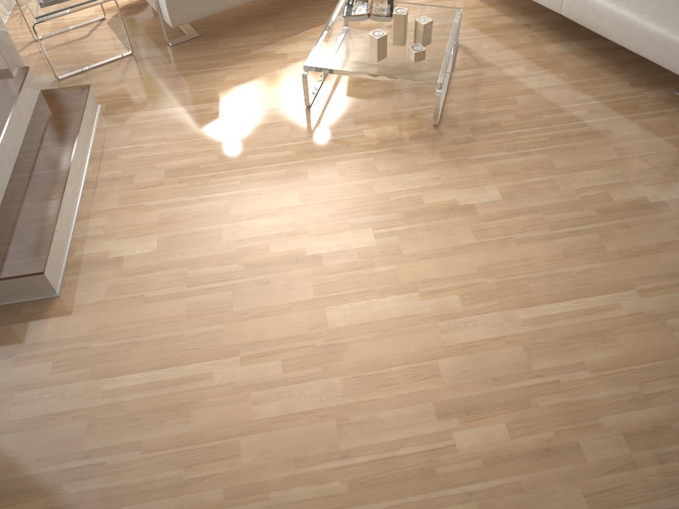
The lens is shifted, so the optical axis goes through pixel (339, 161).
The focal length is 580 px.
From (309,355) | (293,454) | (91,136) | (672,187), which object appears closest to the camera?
(293,454)

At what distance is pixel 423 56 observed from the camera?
9.46 ft

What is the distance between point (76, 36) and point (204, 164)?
5.15ft

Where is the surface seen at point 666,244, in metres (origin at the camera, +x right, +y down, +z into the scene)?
(1.32, 0.33, 2.35)

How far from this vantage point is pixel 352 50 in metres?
3.00

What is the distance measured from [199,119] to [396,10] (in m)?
1.16

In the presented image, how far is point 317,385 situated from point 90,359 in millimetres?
824

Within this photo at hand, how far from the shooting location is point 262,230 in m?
2.48

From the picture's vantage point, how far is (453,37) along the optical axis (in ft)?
9.99

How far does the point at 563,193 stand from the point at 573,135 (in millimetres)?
412

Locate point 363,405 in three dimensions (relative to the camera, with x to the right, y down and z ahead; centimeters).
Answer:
(8, 81, 192)

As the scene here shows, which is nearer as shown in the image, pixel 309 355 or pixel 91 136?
pixel 309 355

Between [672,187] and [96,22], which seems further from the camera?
[96,22]

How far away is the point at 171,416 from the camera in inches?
75.6

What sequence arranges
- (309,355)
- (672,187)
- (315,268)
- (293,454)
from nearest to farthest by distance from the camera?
(293,454) → (309,355) → (315,268) → (672,187)

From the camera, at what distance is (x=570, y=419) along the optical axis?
1.87 metres

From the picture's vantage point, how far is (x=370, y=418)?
189 centimetres

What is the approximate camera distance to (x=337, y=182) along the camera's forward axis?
266 cm

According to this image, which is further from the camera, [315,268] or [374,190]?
[374,190]

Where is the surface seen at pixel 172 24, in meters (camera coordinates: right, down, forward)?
(-0.96, -0.78, 3.31)

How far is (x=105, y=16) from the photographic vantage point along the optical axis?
3.81m

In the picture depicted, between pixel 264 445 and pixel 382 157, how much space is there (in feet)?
4.53

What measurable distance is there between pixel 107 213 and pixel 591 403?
6.76 ft
